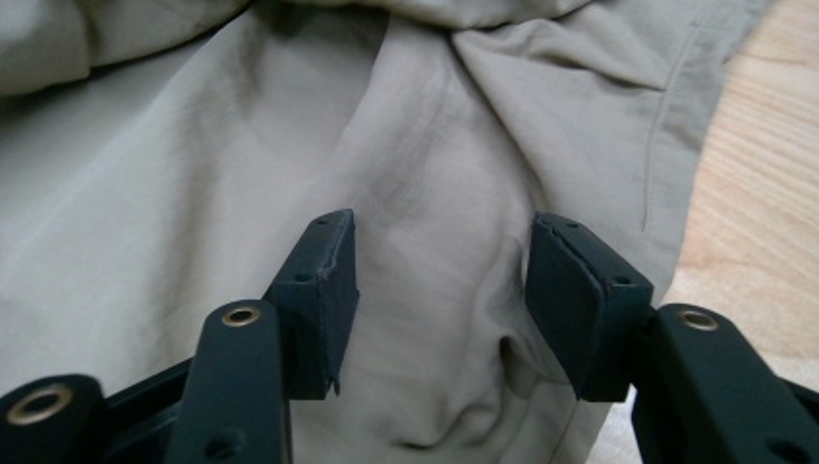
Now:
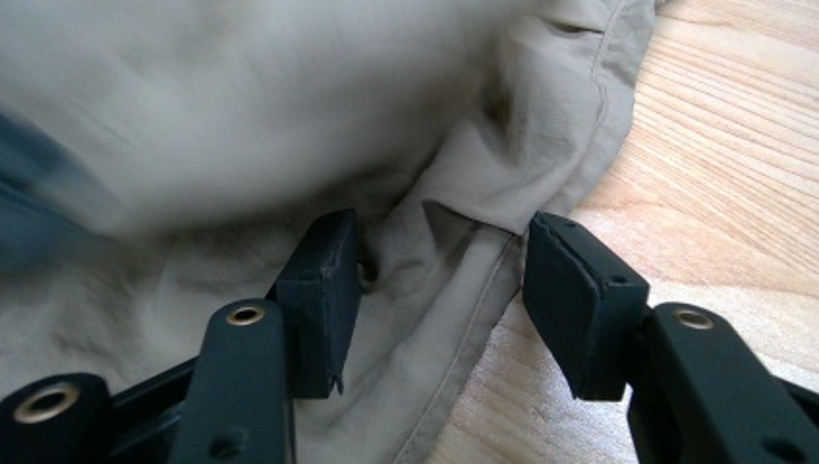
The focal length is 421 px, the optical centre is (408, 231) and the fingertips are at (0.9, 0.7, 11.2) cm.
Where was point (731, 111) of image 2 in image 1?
[813, 159]
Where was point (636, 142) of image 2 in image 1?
[715, 192]
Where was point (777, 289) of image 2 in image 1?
out of view
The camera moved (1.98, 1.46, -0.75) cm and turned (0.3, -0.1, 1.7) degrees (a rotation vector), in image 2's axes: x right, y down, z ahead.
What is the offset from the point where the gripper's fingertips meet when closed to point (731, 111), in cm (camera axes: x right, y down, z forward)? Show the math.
Same point in image 1: (813, 159)
Lens distortion: small
Corrected for the turn = (813, 159) rotated by (-0.3, 0.1, -1.7) degrees = (812, 149)
Shift in x = 812 − 731 = 81 px
Pixels from centre = 812 − 408 = 404 px
Depth = (focal length × move right − pixels from centre × move ahead) ÷ shift = (421 × 1.98 − 404 × (-0.75)) ÷ 81 = (833.58 − (-303)) ÷ 81 = 1136.58 ÷ 81 = 14.0 cm
Right of the camera = (x − centre x) × depth ÷ focal length = (731 − 408) × 14.0 ÷ 421 = 10.7 cm
Down from the camera = (y − centre y) × depth ÷ focal length = (111 − 231) × 14.0 ÷ 421 = -4.0 cm
From the fingertips = (right, down, depth) − fingertips = (10.7, -4.0, 14.0) − (0.9, 0.7, 11.2) = (9.8, -4.7, 2.8) cm
Between the fingers? no
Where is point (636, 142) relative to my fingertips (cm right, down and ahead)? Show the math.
Same point in image 1: (715, 192)
Lens distortion: small
Corrected for the turn = (715, 192) rotated by (-0.3, 0.1, -1.7) degrees = (715, 185)
Shift in x = 715 − 636 = 79 px
Pixels from centre = 715 − 408 = 307 px
Depth = (focal length × move right − pixels from centre × move ahead) ÷ shift = (421 × 1.98 − 307 × (-0.75)) ÷ 79 = (833.58 − (-230.25)) ÷ 79 = 1063.83 ÷ 79 = 13.5 cm
Right of the camera = (x − centre x) × depth ÷ focal length = (636 − 408) × 13.5 ÷ 421 = 7.3 cm
Down from the camera = (y − centre y) × depth ÷ focal length = (142 − 231) × 13.5 ÷ 421 = -2.9 cm
From the fingertips = (right, down, depth) − fingertips = (7.3, -2.9, 13.5) − (0.9, 0.7, 11.2) = (6.4, -3.6, 2.3) cm
Between the fingers? no
